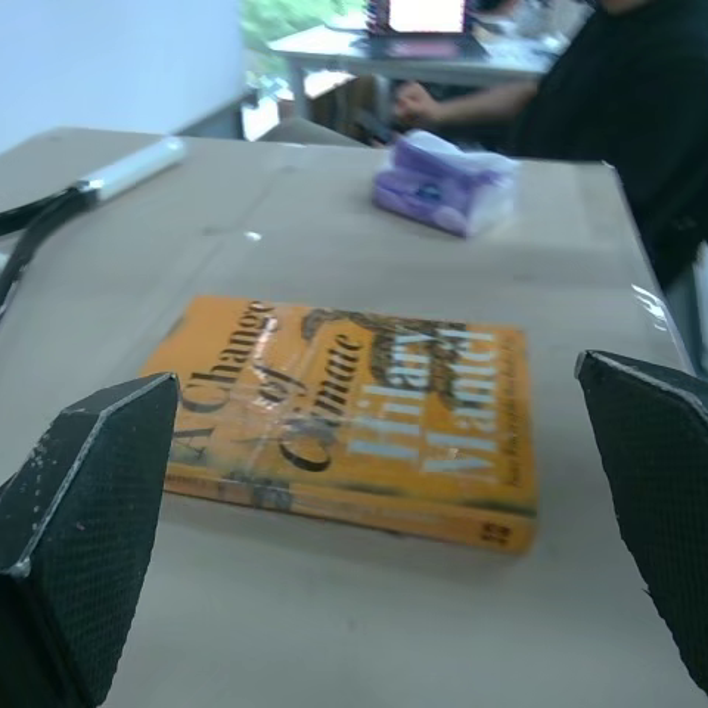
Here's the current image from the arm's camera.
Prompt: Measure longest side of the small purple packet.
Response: 13.2 cm

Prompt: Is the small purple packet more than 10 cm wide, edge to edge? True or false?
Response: False

